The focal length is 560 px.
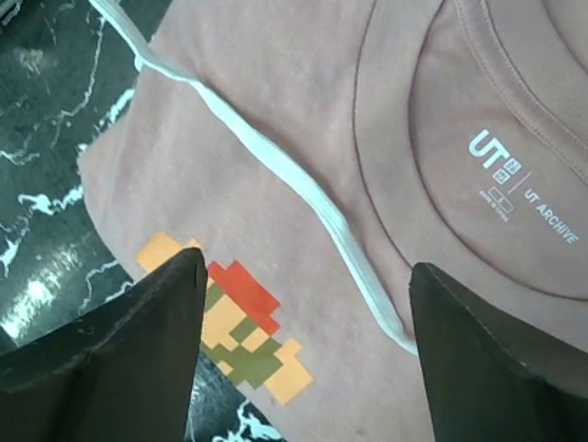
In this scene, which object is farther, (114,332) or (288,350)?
(288,350)

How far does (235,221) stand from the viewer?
24.2cm

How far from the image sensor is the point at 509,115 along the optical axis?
207 mm

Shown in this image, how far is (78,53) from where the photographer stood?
0.273 m

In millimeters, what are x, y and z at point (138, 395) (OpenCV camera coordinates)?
(-26, 29, 95)

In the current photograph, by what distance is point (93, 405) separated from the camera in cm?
7.6

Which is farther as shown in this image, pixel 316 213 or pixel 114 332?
pixel 316 213

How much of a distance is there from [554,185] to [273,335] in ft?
0.426

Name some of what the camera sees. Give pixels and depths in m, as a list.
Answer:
- shirt (532, 38): 0.199 m

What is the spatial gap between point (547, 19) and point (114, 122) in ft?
0.614

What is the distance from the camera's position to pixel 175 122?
0.234 m

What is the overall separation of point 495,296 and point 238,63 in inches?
5.34

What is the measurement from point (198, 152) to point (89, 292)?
11.5 cm

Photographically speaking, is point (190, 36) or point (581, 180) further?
point (190, 36)

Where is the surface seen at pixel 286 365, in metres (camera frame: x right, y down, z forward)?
(-0.003, 0.064, 0.251)

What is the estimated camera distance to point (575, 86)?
198 millimetres

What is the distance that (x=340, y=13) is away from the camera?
204mm

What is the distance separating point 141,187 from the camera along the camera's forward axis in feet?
0.801
